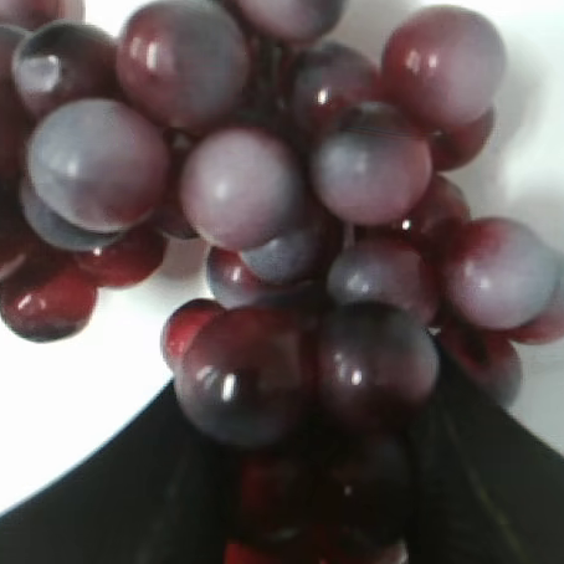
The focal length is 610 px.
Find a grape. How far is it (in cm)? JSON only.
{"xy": [96, 160], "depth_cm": 8.0}
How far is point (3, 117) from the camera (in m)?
0.10
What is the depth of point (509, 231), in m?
0.09
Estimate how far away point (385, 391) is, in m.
0.08
